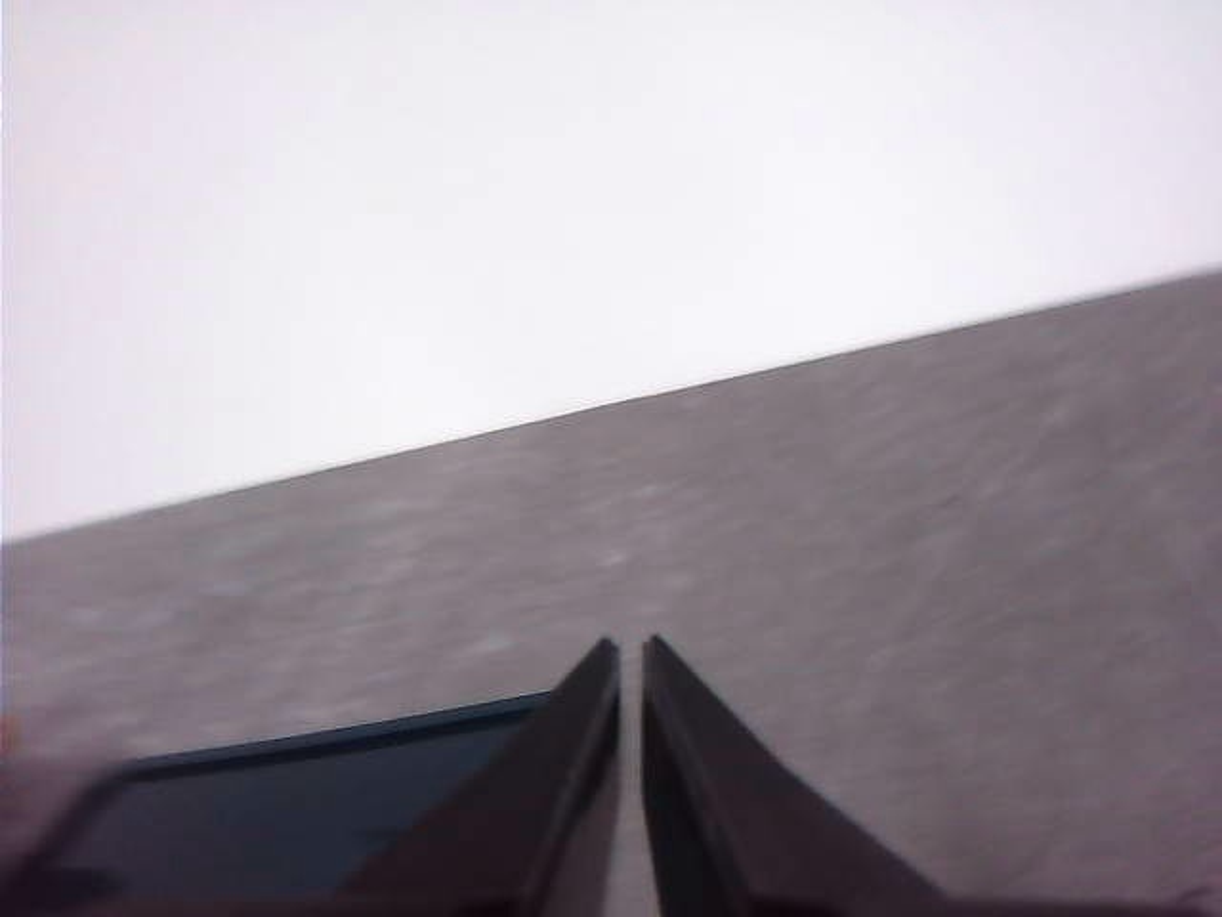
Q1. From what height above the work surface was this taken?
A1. about 24.1 cm

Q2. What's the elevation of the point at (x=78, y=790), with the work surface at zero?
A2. about 0.0 cm

